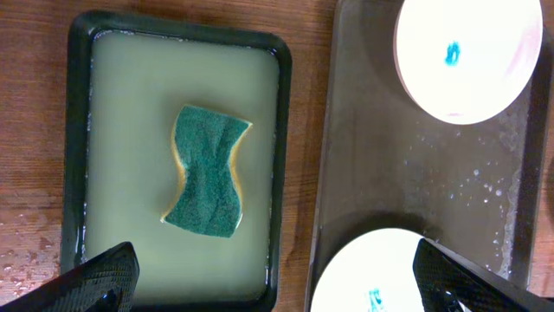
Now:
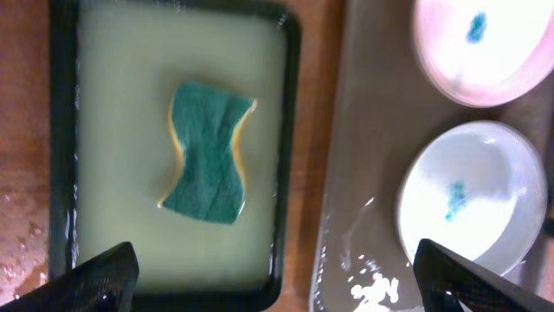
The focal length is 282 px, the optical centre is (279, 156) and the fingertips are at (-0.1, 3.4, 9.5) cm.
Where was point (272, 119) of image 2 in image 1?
[266, 138]
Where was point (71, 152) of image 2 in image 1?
[83, 170]
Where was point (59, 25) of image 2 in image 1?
[76, 56]
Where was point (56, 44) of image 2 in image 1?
[73, 74]
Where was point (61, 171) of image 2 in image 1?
[73, 188]
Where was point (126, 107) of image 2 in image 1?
[133, 130]
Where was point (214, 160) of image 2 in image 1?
[213, 177]
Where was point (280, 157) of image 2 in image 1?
[274, 174]
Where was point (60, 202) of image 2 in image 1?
[71, 217]
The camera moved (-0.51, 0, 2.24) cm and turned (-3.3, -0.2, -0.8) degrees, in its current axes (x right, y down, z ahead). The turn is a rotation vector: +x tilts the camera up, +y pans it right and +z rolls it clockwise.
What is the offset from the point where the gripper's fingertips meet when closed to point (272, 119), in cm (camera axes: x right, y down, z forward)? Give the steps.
Match in image 1: (266, 138)
Lens distortion: small
With the camera's turn undone = (266, 138) rotated by (3.3, 0.2, 0.8) degrees = (267, 121)
Disparity in x = 267 - 272 = -5 px, too small to triangulate
Depth by eye ≈ 27.3 cm
Right of the camera = (x - centre x) · depth / focal length = (272 - 279) · 27.3 / 282 = -0.7 cm
Down from the camera = (y - centre y) · depth / focal length = (119 - 156) · 27.3 / 282 = -3.6 cm
Offset = (right, down, depth) - fingertips = (-0.7, -3.6, 27.3) - (-0.1, 3.4, 9.5) = (-0.6, -7.0, 17.8) cm
If I closed now, would that point be between the fingertips? no
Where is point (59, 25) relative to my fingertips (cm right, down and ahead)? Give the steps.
Match in image 1: (76, 56)
Lens distortion: small
With the camera's turn undone = (76, 56) rotated by (3.3, 0.2, 0.8) degrees = (74, 35)
Disparity in x = 74 - 59 = 15 px
Pixels from centre = 74 - 279 = -205 px
Depth = (focal length · move right - pixels from centre · move ahead) / disparity = (282 · (-0.51) - (-205) · 2.24) / 15 = (-143.82 - (-459.2)) / 15 = 315.38 / 15 = 21.0 cm
Right of the camera ≈ -16.7 cm
Down from the camera ≈ -9.9 cm
Offset = (right, down, depth) - fingertips = (-16.7, -9.9, 21.0) - (-0.1, 3.4, 9.5) = (-16.6, -13.3, 11.5) cm
If I closed now, would that point be between the fingertips? no
